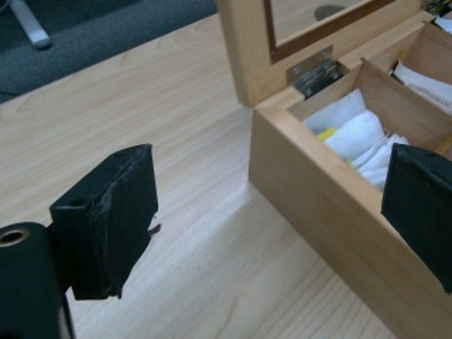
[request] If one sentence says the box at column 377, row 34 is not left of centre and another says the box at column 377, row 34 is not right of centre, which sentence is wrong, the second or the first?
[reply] The second.
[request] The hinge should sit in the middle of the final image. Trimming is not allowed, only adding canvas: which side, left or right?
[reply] Right.
